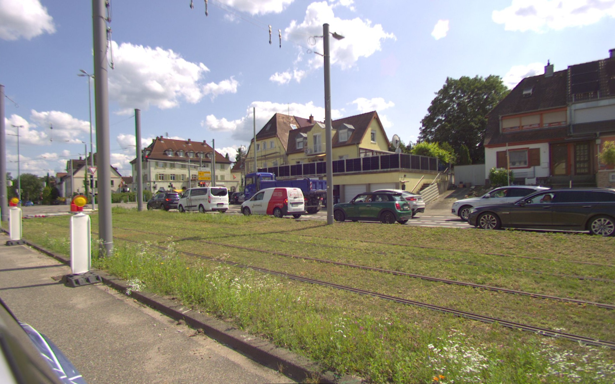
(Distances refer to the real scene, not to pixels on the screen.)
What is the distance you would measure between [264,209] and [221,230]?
14.6 feet

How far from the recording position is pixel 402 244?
9393 millimetres

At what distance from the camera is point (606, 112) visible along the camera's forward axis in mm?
22430

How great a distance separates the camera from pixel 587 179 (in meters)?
22.1

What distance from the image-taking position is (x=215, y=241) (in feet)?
36.4

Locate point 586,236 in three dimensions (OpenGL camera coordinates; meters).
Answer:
(7.78, -1.20, -8.77)

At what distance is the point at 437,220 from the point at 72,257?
15.3 m

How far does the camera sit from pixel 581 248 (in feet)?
25.6

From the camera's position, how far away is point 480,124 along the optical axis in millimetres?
37411

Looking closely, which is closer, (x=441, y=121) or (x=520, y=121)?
(x=520, y=121)

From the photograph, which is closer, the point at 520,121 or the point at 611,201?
the point at 611,201

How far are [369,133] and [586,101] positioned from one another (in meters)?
18.2

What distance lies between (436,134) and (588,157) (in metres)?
19.1

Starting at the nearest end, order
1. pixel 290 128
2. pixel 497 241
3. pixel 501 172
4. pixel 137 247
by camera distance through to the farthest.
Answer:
pixel 497 241 → pixel 137 247 → pixel 501 172 → pixel 290 128

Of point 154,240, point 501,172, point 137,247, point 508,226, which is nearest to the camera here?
point 137,247

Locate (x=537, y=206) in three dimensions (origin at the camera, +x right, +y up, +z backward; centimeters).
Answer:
(755, -49, -1027)

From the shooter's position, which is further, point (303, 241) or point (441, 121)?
point (441, 121)

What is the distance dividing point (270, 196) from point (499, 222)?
459 inches

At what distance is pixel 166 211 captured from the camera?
89.9 feet

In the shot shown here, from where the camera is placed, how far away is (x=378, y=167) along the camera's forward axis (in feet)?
88.6

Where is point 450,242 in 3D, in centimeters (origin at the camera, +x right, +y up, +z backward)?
(433, -146, -937)

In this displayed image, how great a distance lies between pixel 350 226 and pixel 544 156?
19979 millimetres

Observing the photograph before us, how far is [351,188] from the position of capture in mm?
29068
